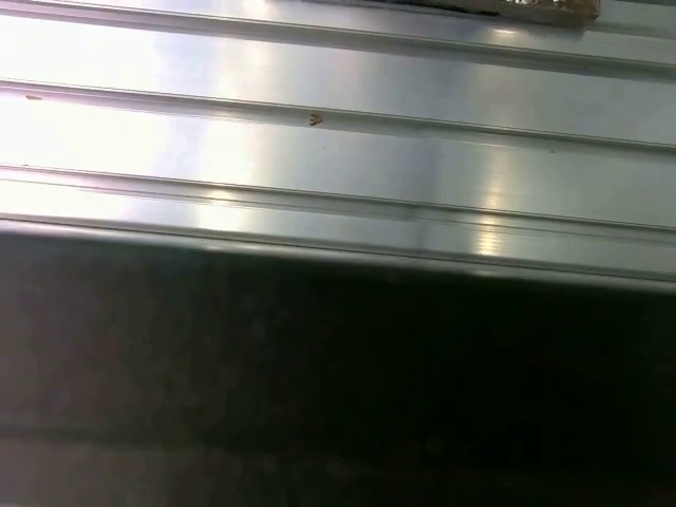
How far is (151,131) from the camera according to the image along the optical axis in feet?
0.64

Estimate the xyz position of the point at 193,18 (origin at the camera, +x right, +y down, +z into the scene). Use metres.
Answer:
(-0.067, -0.114, 0.197)

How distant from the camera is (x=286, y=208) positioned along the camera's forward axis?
197 millimetres

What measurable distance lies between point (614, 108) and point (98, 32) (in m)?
0.25

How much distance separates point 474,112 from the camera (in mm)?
198

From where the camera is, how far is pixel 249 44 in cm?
19.7

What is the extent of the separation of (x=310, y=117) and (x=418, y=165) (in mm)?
56

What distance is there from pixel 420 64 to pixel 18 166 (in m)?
0.19

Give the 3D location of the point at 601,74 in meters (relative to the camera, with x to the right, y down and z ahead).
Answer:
(0.128, -0.088, 0.199)

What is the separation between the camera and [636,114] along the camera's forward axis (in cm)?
19.9

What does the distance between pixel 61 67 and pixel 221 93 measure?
0.248 ft

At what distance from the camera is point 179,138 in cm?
19.6

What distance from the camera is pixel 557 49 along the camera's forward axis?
19.9cm

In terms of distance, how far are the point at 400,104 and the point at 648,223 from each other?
131 millimetres

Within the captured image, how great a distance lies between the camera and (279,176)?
197 mm

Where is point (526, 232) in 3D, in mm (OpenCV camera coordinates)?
(90, -12, 197)

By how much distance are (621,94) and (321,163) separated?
0.15 m

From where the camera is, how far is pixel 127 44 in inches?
7.69
